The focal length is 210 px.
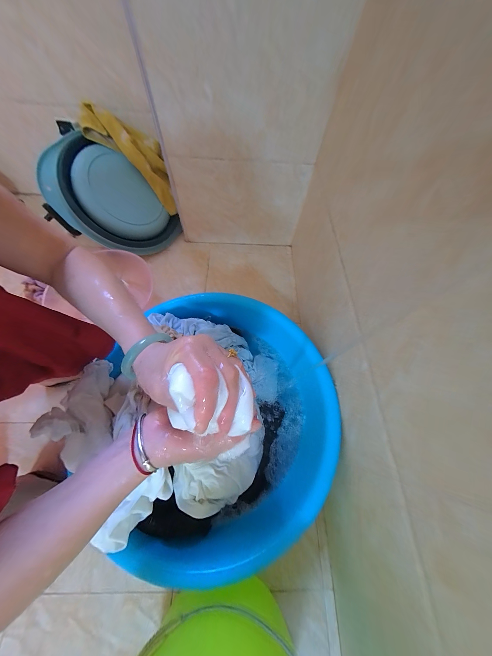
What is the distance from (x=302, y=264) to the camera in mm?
709

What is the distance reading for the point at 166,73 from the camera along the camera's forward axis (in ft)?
1.352

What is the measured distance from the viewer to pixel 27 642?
0.376 m

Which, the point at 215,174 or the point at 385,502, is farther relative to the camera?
the point at 215,174

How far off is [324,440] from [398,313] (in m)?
0.294

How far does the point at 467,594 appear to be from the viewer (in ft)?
0.594

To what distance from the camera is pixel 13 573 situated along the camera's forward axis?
174mm

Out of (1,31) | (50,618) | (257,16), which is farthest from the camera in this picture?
(1,31)

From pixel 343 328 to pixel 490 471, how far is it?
26.6 cm

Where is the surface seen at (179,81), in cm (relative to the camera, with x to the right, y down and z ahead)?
(-13.5, -50.2, 42.1)

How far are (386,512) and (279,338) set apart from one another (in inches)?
13.12

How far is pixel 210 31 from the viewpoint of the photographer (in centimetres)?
37.3

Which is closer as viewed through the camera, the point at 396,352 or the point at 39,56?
the point at 396,352

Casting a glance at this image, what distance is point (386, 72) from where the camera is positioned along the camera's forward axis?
0.392 meters

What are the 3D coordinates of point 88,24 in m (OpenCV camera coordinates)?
(-0.374, -0.720, 0.492)

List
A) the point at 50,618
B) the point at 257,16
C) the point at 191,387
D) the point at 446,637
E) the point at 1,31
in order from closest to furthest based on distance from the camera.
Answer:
the point at 191,387
the point at 446,637
the point at 257,16
the point at 50,618
the point at 1,31

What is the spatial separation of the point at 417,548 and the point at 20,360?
52.6 centimetres

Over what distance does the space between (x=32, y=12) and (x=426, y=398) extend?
3.579 feet

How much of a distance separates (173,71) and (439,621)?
88.9 centimetres

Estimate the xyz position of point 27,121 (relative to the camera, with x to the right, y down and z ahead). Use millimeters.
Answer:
(-689, -654, 654)

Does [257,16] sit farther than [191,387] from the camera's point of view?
Yes

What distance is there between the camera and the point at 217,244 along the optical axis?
2.601 ft

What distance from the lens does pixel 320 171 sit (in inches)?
21.58
